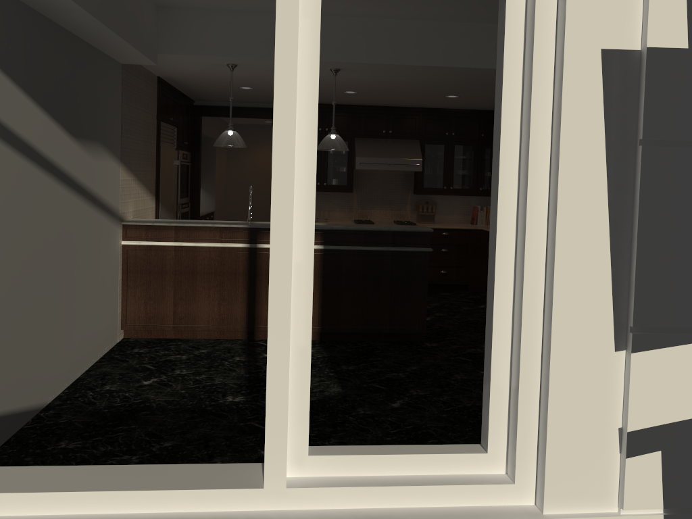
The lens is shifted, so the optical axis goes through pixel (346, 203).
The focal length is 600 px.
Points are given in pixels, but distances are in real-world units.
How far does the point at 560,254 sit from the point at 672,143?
452 mm

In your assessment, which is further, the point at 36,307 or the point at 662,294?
the point at 36,307

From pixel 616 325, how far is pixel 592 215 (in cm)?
33

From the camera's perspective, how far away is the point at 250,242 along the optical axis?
5.49 m

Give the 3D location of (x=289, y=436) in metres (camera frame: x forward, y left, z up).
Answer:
(1.76, 0.17, -0.69)

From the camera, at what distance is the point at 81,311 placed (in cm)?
446

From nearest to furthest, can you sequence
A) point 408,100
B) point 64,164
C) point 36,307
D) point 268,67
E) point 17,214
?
1. point 17,214
2. point 36,307
3. point 64,164
4. point 268,67
5. point 408,100

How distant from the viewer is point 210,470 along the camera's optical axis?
179 centimetres

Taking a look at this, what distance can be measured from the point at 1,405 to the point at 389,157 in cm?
585

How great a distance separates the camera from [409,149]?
843 cm

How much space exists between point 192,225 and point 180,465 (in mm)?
3772

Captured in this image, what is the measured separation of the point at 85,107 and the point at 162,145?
8.15 feet

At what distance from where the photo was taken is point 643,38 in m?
1.68

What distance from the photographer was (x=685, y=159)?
1696 millimetres

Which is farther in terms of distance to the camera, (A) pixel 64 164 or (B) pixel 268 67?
(B) pixel 268 67

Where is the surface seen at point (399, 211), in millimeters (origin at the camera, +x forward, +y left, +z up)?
(8916, -803, -131)

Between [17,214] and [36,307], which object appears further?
[36,307]

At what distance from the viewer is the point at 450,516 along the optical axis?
66.8 inches

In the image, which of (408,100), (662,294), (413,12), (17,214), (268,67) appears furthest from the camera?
(408,100)

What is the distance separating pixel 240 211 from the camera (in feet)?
40.2

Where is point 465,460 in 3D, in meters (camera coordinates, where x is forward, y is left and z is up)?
(1.81, -0.36, -0.78)

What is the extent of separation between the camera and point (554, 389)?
5.61 feet

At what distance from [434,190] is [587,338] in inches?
274
